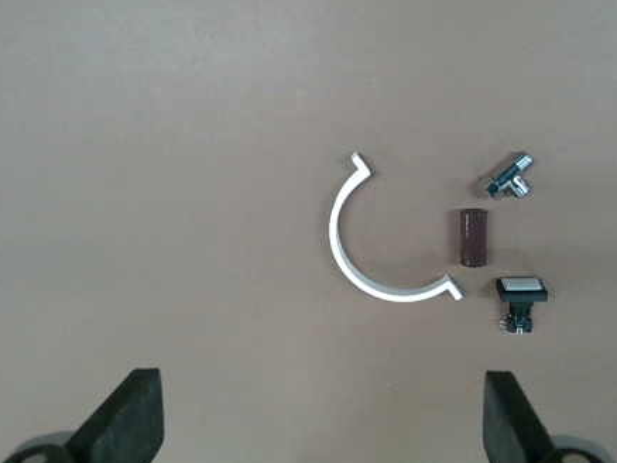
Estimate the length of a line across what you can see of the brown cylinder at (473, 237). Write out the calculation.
Real size ≈ 6.2 cm
Edge pixels: (473, 209), (473, 266)
Apparent size = 266 - 209 = 57 px
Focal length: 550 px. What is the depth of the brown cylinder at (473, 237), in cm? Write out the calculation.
Distance from the camera = focal length · real size / apparent size = 550 · 6.2 / 57 = 59.8 cm
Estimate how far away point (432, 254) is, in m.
0.63
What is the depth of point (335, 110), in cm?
60.3
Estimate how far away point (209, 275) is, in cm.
64.5
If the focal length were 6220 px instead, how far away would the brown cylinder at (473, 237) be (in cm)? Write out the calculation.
Distance from the camera = focal length · real size / apparent size = 6220 · 6.2 / 57 = 676.6 cm
